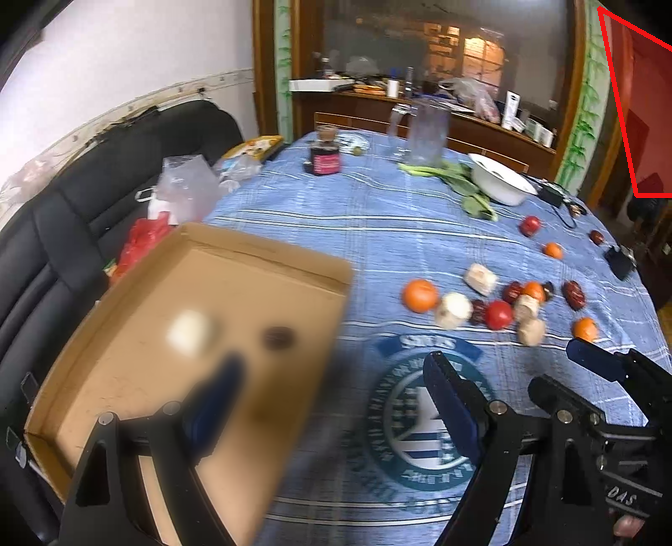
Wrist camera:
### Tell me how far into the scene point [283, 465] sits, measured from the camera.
~141 mm

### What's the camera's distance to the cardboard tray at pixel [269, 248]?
~242 mm

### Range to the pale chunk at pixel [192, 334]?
~167 mm

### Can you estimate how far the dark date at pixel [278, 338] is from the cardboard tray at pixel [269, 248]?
~94 mm

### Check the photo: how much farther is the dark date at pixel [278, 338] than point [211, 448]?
~124 mm

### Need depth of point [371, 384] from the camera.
~189 mm

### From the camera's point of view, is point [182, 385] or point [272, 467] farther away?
point [182, 385]

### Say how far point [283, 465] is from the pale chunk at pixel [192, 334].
~113 mm

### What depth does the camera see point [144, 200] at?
~667 mm

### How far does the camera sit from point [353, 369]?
~197 mm

